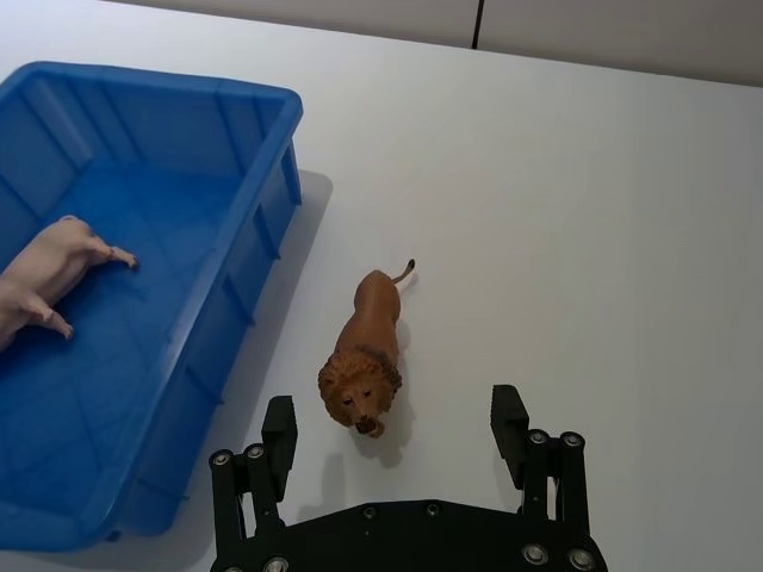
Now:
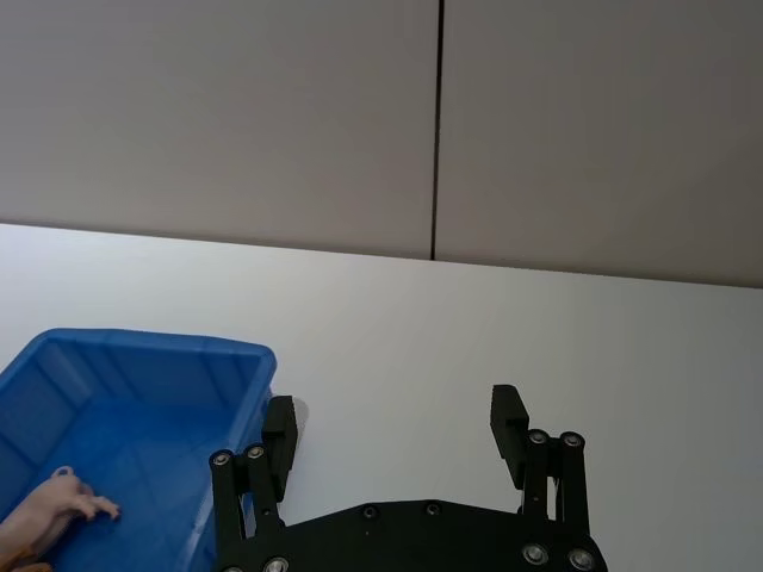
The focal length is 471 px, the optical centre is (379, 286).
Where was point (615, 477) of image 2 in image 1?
[663, 265]
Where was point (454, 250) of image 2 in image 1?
[501, 39]
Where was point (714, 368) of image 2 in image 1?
out of view
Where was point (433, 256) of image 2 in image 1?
[475, 45]
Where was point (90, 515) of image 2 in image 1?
[106, 257]
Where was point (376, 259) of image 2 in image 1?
[409, 43]
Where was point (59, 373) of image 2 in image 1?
[52, 120]
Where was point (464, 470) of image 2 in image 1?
[501, 249]
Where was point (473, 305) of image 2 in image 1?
[519, 96]
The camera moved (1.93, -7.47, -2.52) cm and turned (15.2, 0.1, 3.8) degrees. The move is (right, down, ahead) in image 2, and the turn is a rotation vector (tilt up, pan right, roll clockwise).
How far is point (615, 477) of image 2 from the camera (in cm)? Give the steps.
In image 1: (663, 265)
Lens distortion: small
With the camera's turn undone = (663, 265) rotated by (-15.2, -0.1, -3.8) degrees = (669, 372)
Shift in y = 372 - 477 = -105 px
Pixels from centre = 372 - 286 = 86 px
Depth = (focal length * move down - pixels from centre * move ahead) / shift = (471 * (-7.47) - 86 * (-2.52)) / (-105) = (-3518.37 - (-216.72)) / (-105) = -3301.65 / (-105) = 31.4 cm
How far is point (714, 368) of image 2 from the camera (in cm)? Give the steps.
In image 1: out of view, so can't triangulate
Estimated depth ~ 36.7 cm
